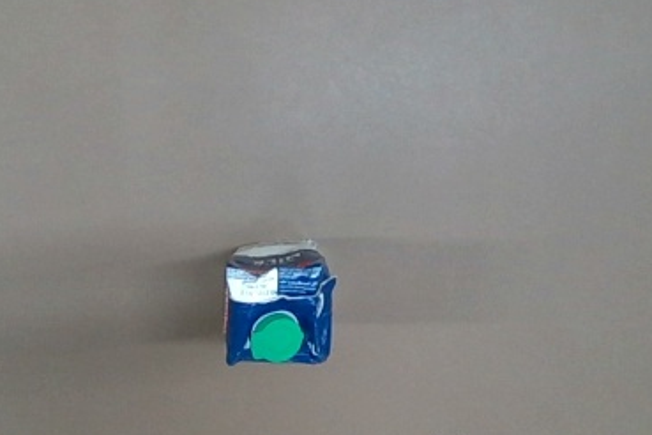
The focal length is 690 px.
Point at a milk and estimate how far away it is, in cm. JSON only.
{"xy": [276, 306], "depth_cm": 44.7}
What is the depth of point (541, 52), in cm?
61.3
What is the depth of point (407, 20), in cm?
61.3
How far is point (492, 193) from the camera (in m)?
0.62
